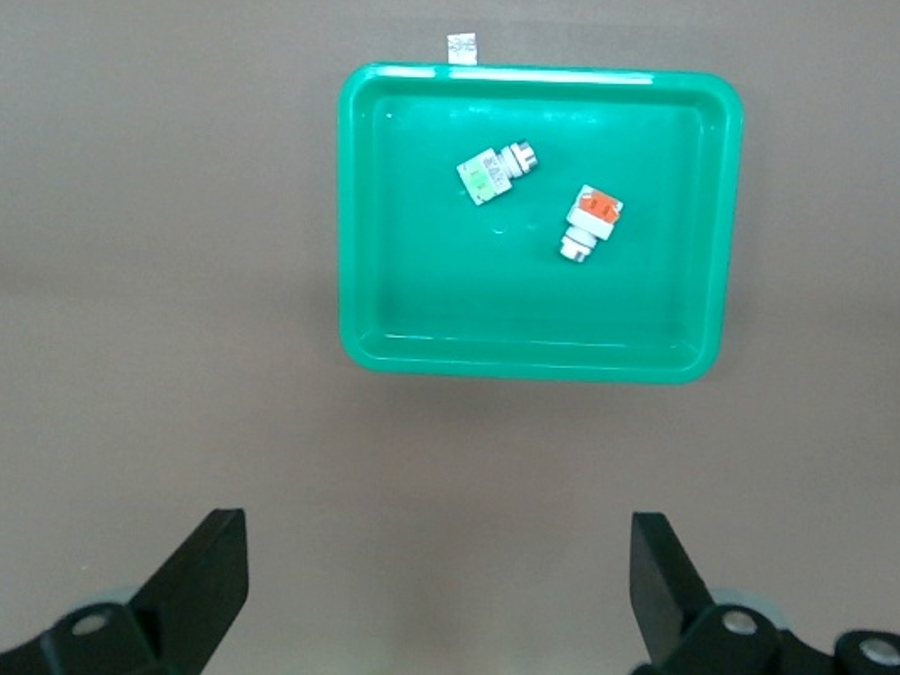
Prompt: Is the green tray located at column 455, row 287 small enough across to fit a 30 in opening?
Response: Yes

